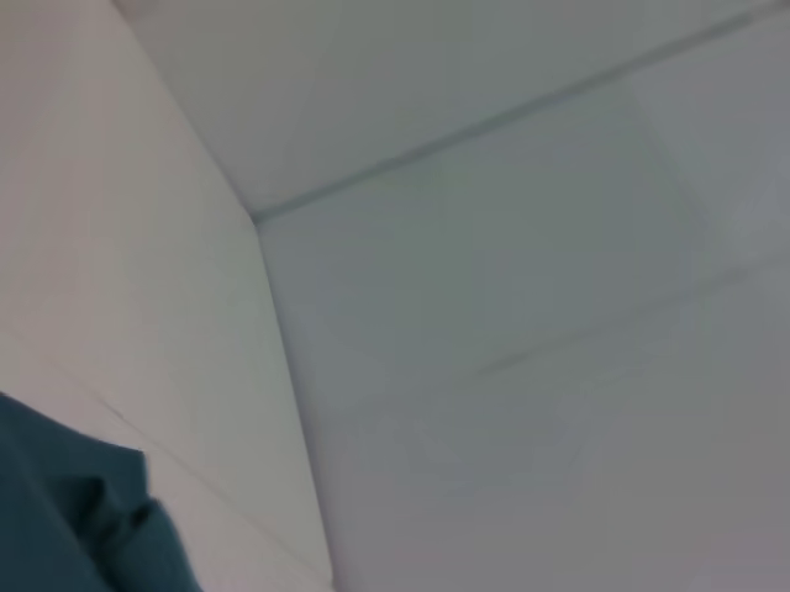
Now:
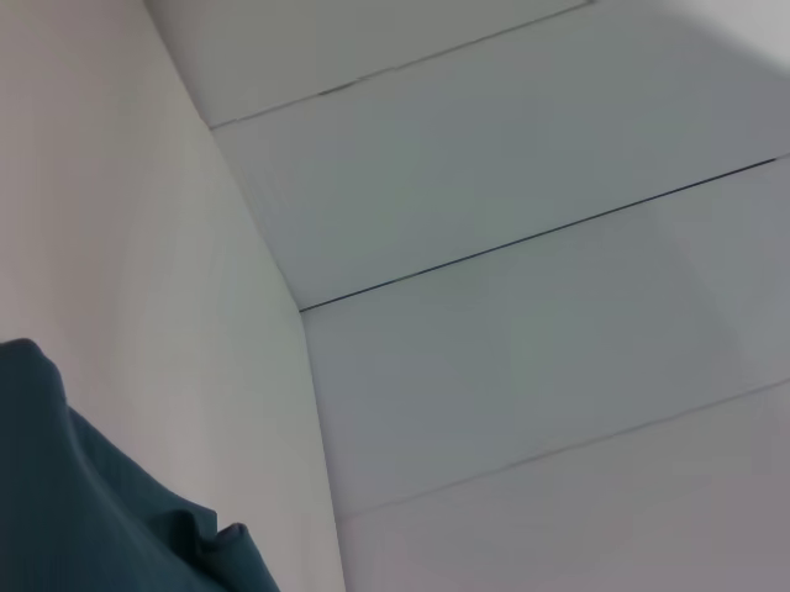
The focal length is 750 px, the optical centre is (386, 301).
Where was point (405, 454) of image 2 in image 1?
[373, 360]
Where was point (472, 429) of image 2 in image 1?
[441, 330]
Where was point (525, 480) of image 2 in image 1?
[498, 379]
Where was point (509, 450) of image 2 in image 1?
[481, 349]
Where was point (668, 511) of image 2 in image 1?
[647, 400]
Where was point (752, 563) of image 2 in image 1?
[735, 448]
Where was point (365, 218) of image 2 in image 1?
[314, 109]
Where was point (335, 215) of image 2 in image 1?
[280, 107]
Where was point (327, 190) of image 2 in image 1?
[268, 79]
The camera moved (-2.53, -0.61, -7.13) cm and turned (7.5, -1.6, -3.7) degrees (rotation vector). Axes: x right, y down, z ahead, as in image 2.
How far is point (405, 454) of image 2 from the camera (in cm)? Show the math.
Same point in image 1: (373, 360)
Lens distortion: small
With the camera's turn undone = (373, 360) rotated by (-7.5, 1.6, 3.7) degrees = (387, 460)
Shift in x = 387 - 405 = -18 px
Pixels from centre = 387 - 386 = 1 px
Depth = (focal length × move right - pixels from centre × move ahead) / shift = (750 × (-2.53) - 1 × (-7.13)) / (-18) = (-1897.5 - (-7.13)) / (-18) = -1890.37 / (-18) = 105.0 cm
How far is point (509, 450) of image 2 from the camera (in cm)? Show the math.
Same point in image 1: (481, 349)
Lens distortion: small
With the camera's turn undone = (481, 349) rotated by (-7.5, 1.6, 3.7) degrees = (498, 456)
Shift in x = 498 - 509 = -11 px
Pixels from centre = 498 - 386 = 112 px
Depth = (focal length × move right - pixels from centre × move ahead) / shift = (750 × (-2.53) - 112 × (-7.13)) / (-11) = (-1897.5 - (-798.56)) / (-11) = -1098.94 / (-11) = 99.9 cm
